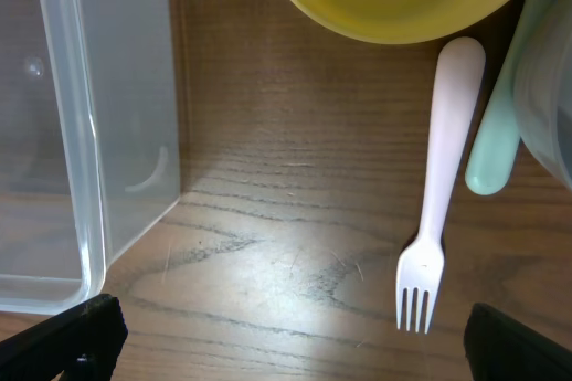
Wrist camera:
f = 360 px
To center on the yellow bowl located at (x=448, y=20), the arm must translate right.
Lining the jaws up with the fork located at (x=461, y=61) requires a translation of 8.1 cm right and 6.0 cm up.
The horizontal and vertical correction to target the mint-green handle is 10.2 cm right and 1.6 cm up.
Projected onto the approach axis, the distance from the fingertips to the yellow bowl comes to 7.9 cm.
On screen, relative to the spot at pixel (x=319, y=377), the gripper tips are higher.
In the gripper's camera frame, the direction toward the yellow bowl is up.
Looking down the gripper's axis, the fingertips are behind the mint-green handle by 10.0 cm.
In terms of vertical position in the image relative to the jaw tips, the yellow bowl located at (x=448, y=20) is further up.
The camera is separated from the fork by 16.9 cm.
